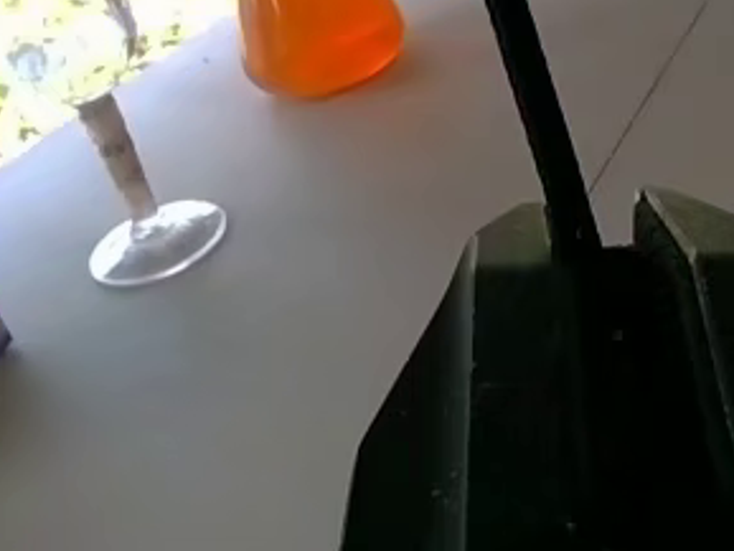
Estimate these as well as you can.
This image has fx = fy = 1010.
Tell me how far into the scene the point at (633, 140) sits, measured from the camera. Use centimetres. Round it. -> About 43 cm from the camera.
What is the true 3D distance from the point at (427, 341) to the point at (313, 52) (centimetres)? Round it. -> I'd say 51 cm.
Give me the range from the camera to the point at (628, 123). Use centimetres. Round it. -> The point at (628, 123) sits about 44 cm away.
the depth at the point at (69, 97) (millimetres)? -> Estimated at 435 mm.
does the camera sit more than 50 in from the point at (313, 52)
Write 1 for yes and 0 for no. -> 0
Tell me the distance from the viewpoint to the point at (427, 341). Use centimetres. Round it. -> Looks like 8 cm.
